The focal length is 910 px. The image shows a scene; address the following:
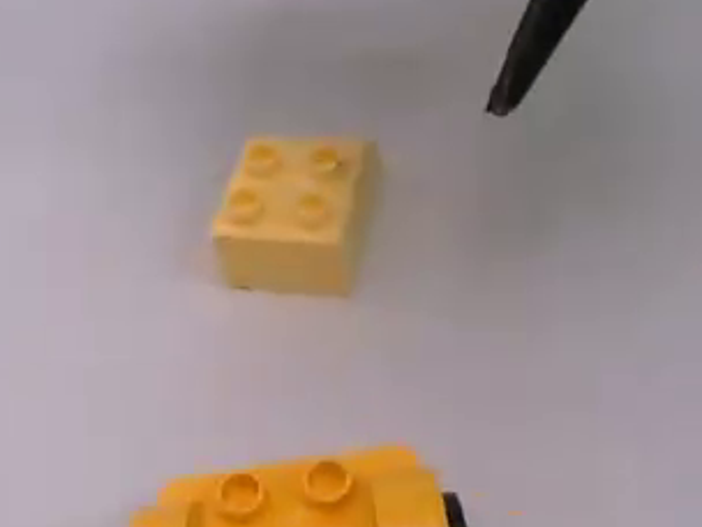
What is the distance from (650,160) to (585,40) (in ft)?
0.184

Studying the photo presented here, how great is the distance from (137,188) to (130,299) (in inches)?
1.68

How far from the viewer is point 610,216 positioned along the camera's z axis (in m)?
0.230

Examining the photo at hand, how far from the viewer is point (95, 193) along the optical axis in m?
0.259

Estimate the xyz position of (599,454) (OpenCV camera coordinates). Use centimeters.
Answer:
(5.1, 3.9, 18.4)

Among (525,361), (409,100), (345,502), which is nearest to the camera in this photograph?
(345,502)

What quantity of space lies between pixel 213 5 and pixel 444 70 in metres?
0.091

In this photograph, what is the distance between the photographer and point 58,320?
227 mm

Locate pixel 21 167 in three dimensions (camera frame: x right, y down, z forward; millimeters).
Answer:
(-99, -28, 271)

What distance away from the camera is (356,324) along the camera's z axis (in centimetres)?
21.5

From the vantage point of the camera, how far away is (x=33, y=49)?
0.316 metres

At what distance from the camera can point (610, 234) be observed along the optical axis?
22.6 centimetres

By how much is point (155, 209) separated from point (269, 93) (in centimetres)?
5.5

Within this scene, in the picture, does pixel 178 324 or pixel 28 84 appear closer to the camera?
pixel 178 324

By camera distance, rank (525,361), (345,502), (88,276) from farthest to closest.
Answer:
(88,276) > (525,361) > (345,502)

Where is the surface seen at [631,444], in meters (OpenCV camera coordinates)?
(0.058, 0.038, 0.185)

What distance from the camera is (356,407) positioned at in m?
0.198

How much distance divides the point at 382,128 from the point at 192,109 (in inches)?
2.36

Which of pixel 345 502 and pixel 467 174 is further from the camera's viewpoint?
pixel 467 174

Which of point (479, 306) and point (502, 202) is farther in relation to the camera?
point (502, 202)

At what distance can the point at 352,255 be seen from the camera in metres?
0.219

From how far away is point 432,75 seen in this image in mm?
278

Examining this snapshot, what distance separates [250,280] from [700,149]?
0.123 metres
